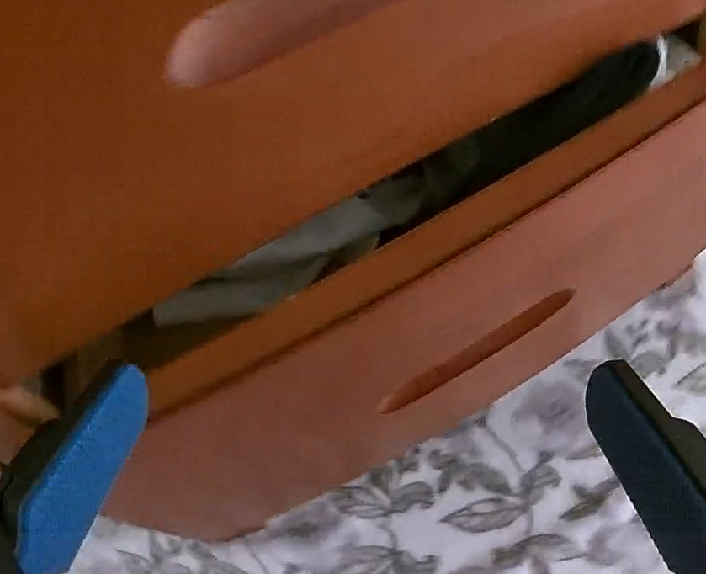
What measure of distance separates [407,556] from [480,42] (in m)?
0.336

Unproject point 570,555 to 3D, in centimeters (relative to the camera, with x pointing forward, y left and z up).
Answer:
(30.5, -14.9, -19.3)

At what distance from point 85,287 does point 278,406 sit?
0.243 ft

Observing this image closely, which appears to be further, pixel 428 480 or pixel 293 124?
pixel 428 480

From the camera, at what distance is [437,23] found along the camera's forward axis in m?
0.130

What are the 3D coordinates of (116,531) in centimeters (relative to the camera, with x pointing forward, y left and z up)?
(40.0, 21.3, -23.0)

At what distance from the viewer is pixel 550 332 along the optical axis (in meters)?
0.234

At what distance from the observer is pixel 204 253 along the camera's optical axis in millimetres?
160

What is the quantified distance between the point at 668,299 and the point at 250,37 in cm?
39.3

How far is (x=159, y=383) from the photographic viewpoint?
0.150 m

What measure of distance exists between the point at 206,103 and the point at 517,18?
0.097m

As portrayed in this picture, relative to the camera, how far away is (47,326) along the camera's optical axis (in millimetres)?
154

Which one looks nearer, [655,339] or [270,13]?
[270,13]

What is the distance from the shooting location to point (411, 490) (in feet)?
1.194

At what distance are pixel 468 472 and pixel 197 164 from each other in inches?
12.18

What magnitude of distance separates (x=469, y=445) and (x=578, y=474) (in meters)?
0.085

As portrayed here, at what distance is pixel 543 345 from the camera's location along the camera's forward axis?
24.1cm

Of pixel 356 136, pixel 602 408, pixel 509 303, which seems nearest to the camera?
pixel 602 408

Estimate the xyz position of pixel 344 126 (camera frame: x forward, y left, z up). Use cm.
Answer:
(14.5, 0.3, 4.6)

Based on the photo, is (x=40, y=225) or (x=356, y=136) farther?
(x=356, y=136)

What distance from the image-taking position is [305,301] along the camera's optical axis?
0.151 m

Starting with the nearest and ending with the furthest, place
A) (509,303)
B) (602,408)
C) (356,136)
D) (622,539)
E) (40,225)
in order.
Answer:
1. (602,408)
2. (40,225)
3. (356,136)
4. (509,303)
5. (622,539)

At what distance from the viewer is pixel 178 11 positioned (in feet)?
0.329
